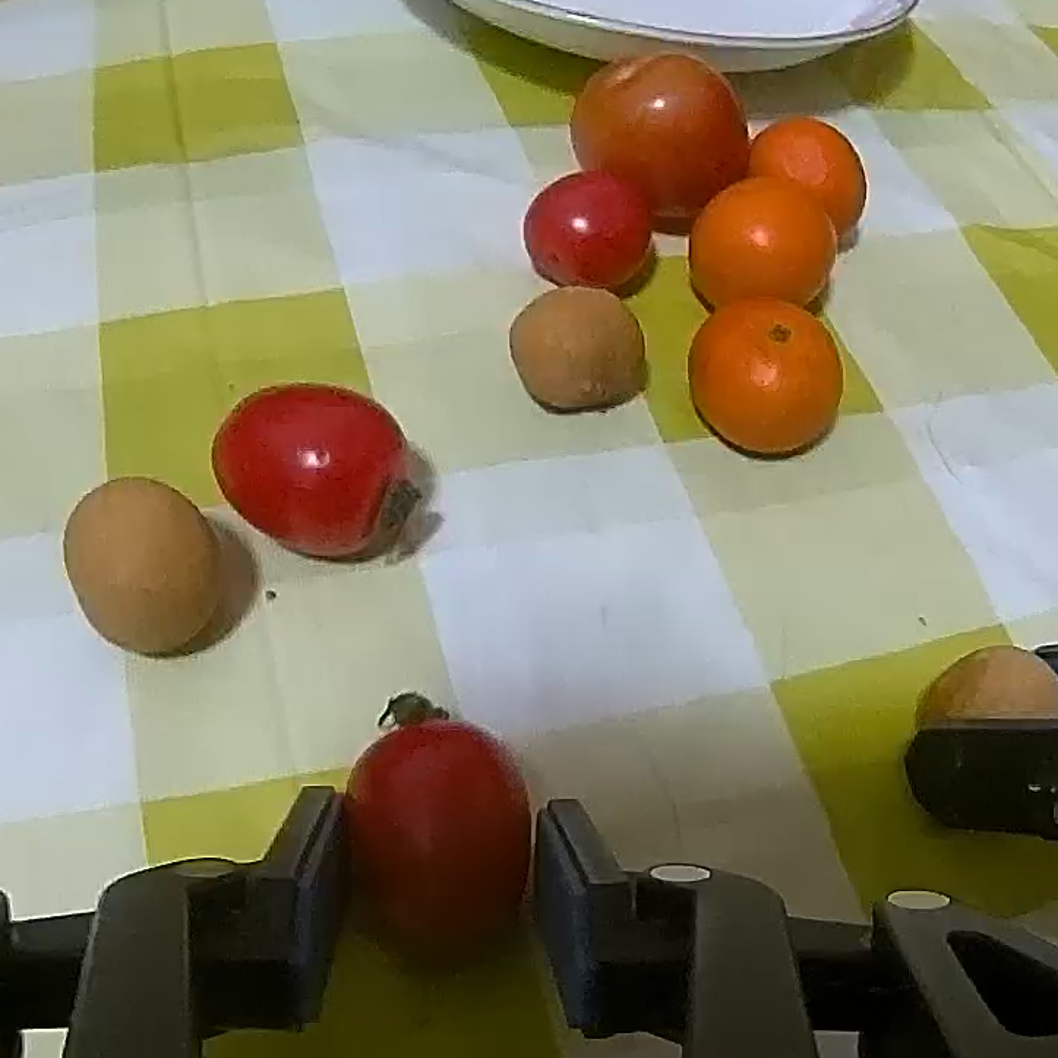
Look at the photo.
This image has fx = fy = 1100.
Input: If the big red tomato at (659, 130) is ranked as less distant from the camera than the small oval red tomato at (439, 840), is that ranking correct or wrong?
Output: Wrong
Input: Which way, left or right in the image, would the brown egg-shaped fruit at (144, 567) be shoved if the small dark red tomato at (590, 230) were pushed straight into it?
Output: Left
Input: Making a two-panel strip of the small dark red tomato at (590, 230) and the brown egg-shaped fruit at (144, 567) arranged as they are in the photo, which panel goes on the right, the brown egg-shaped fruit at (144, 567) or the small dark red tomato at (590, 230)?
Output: The small dark red tomato
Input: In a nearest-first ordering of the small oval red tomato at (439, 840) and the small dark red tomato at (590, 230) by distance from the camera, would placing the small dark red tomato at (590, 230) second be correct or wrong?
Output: Correct
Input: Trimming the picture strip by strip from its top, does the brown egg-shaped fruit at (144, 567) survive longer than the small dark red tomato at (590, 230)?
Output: Yes
